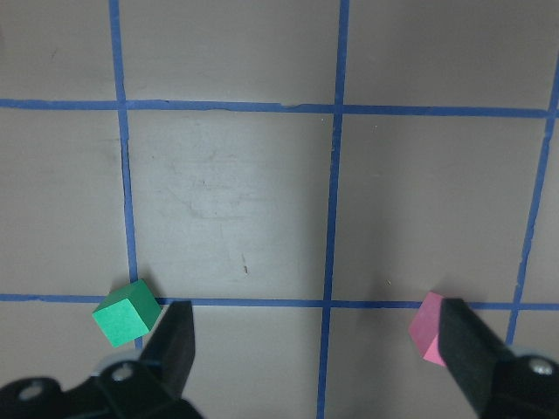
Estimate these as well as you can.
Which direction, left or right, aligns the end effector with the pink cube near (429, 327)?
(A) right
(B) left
A
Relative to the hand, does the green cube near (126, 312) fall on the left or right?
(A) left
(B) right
A
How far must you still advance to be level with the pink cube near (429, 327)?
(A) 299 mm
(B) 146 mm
A
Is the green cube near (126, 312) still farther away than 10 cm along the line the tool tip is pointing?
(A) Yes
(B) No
A
